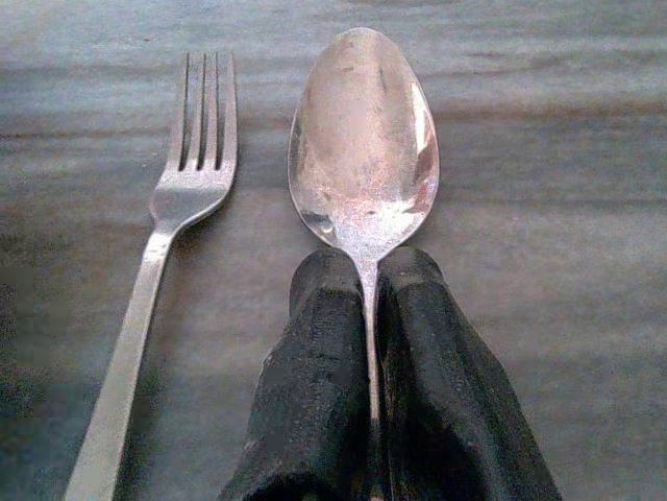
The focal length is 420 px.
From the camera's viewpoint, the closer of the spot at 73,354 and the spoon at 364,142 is the spot at 73,354.
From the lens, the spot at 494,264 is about 3.8 inches away.
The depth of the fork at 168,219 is 4.2 inches.
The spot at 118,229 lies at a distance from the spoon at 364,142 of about 2.8 inches.
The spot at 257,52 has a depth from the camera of 5.9 inches.
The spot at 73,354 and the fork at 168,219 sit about 1.5 inches from each other.
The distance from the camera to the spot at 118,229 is 4.4 inches.
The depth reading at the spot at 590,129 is 4.7 inches.
